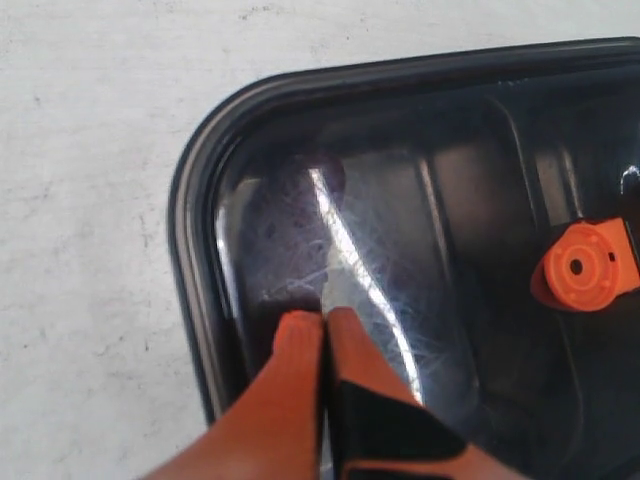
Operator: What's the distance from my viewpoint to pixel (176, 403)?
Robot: 16.6 centimetres
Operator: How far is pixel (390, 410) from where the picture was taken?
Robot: 7.5 centimetres
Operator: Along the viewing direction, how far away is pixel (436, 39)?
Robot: 21.8 centimetres
